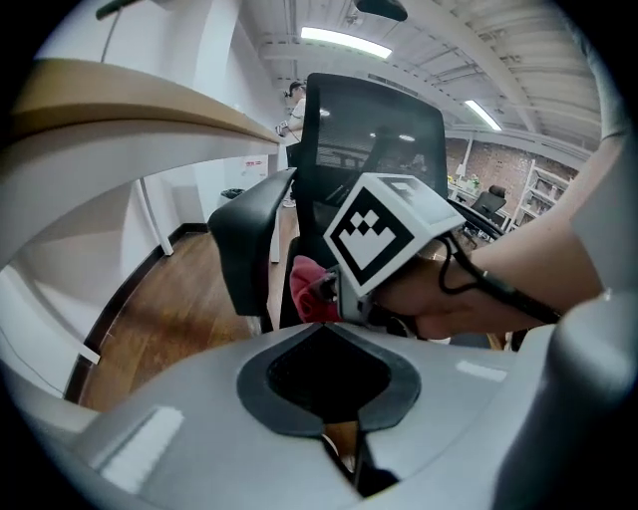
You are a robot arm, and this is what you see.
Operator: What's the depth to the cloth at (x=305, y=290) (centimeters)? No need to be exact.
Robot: 22
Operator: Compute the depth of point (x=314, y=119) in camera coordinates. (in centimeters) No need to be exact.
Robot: 33
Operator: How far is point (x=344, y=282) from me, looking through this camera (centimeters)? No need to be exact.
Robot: 12
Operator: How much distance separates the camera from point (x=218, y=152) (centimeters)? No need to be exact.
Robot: 18
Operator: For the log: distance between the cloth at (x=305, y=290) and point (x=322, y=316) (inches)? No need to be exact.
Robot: 2
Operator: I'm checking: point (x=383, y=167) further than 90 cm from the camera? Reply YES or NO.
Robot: NO.
